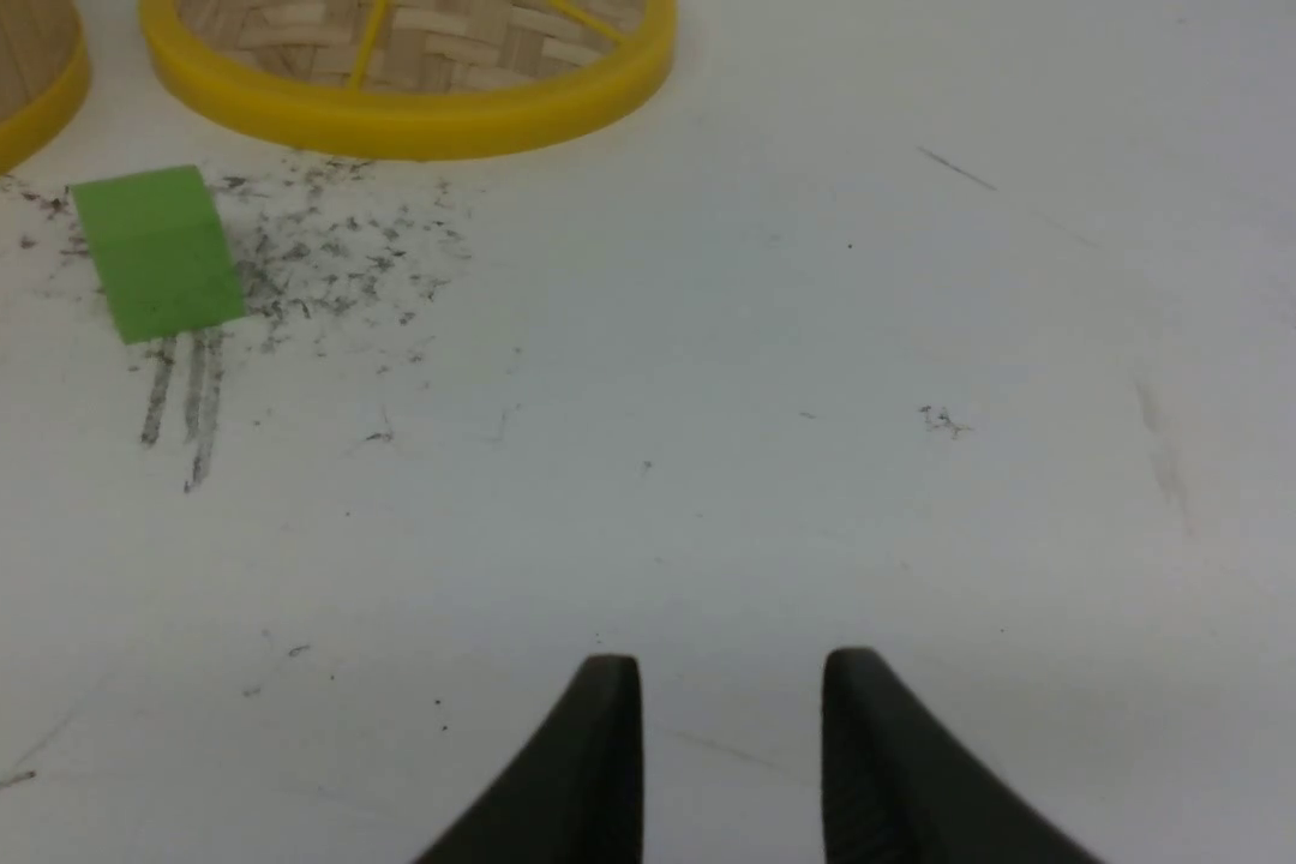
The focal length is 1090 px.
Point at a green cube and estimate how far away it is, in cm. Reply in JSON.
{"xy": [156, 253], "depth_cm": 26.4}
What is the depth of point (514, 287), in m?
0.305
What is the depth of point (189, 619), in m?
0.223
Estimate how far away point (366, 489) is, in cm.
25.0
